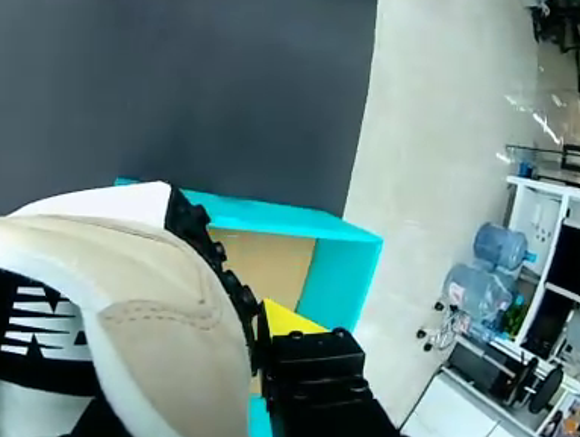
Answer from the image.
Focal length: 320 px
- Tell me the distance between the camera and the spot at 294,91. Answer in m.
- 0.41 m.
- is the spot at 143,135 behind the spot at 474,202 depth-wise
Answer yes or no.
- No.
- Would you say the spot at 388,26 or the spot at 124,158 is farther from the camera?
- The spot at 388,26.
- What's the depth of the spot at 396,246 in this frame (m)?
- 1.68 m.
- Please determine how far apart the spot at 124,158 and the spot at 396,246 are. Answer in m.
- 1.57 m.
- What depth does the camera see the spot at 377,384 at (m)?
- 2.01 m.
